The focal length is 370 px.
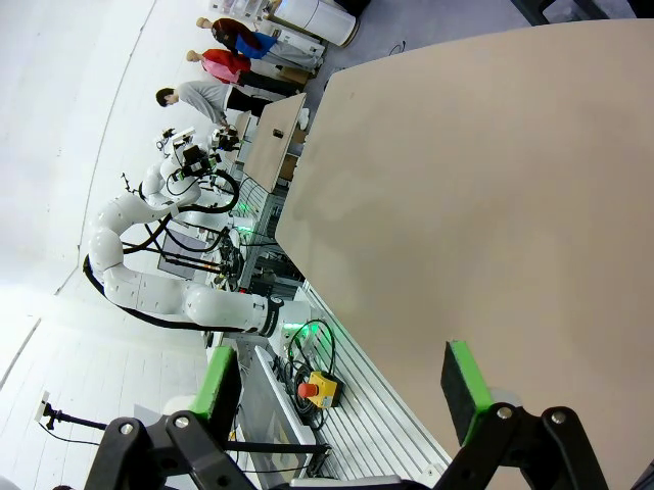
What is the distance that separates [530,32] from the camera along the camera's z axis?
0.43 meters

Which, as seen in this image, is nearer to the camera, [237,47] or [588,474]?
[588,474]

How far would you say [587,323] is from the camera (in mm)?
305

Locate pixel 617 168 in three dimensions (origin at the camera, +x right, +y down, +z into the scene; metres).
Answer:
(0.303, -0.086, 0.300)

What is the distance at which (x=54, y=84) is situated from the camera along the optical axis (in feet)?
12.64

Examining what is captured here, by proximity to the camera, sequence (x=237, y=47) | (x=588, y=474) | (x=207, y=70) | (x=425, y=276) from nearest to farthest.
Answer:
1. (x=588, y=474)
2. (x=425, y=276)
3. (x=237, y=47)
4. (x=207, y=70)

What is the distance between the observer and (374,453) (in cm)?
73.1

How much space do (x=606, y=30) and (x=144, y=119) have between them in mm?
5524

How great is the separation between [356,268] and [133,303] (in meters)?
0.63

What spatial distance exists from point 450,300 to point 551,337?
169mm

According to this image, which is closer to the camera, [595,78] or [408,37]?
[595,78]

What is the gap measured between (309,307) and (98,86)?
5.07 m

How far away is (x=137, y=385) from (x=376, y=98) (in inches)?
127.43

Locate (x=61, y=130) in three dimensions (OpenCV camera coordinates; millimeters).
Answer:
(-3797, -1718, 4109)

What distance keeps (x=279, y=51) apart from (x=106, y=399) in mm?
4551

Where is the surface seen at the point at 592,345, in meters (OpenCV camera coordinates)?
(0.259, 0.093, 0.294)

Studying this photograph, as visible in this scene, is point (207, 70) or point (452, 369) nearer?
point (452, 369)

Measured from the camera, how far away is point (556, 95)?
38.4 centimetres

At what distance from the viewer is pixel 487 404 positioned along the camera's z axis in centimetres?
9.3

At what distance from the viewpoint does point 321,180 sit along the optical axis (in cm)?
100.9

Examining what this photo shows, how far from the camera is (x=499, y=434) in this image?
0.266 ft

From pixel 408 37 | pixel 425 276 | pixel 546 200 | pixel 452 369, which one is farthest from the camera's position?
pixel 408 37

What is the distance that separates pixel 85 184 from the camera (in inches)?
177.21
